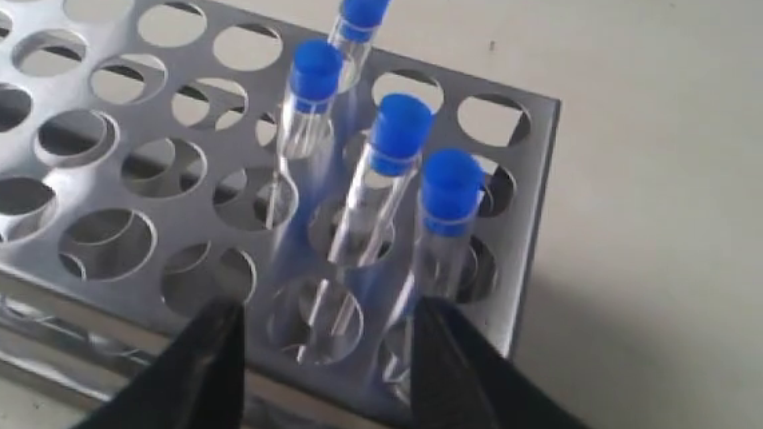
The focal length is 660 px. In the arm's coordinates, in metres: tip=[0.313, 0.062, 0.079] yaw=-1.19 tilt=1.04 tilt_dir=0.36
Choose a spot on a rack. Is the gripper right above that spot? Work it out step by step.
Rack: pixel (67, 103)
Spot straight below the gripper: (324, 388)
Offset right in the image ≈ -0.069 m
Offset up in the image ≈ 0.074 m
Image right, in the arm's axes = (cos(yaw), sin(yaw)) = (cos(-1.19), sin(-1.19)) = (0.372, -0.928)
Image up, in the arm's axes = (-sin(yaw), cos(yaw)) = (0.928, 0.372)
Move = offset right × image right + offset up × image up = -0.069 × (0.372, -0.928) + 0.074 × (0.928, 0.372) = (0.043, 0.092) m
Goal = tip + move = (0.313, 0.062) + (0.043, 0.092) = (0.356, 0.154) m
Distance to move = √(0.043² + 0.092²) = 0.102 m
Lined up (within 0.02 m)? 0.102 ≥ 0.02, so no
